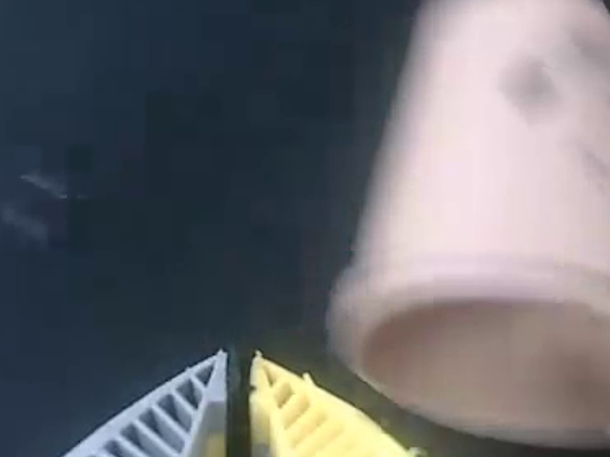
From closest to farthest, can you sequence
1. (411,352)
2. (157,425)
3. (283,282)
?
(157,425) < (411,352) < (283,282)

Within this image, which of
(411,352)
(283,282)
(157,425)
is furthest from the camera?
(283,282)

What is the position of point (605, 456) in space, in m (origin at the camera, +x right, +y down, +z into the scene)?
(0.078, 0.059, 0.191)

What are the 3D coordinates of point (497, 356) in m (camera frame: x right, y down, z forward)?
(0.040, 0.027, 0.154)

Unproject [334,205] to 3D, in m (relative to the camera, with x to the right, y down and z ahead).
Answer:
(0.011, -0.008, 0.268)

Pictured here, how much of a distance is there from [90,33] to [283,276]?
19.4 cm

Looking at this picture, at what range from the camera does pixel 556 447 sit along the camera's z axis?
197mm

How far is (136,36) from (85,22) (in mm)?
38

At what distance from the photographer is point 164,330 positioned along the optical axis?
0.888ft

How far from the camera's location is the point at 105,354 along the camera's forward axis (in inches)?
10.85

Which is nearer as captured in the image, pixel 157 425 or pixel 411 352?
pixel 157 425

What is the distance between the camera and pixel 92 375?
27.3 centimetres

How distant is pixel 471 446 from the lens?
0.20m

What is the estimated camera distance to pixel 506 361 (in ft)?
0.51

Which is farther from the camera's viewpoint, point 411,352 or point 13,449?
point 13,449

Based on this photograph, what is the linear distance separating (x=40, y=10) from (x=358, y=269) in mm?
259

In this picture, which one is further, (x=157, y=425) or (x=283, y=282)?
(x=283, y=282)

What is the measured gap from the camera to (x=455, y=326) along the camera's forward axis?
15.5 centimetres

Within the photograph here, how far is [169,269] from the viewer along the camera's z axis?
28.4 centimetres

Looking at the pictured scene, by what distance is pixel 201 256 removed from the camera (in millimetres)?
282

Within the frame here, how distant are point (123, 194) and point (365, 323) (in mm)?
193

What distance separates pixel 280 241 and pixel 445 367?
123 mm
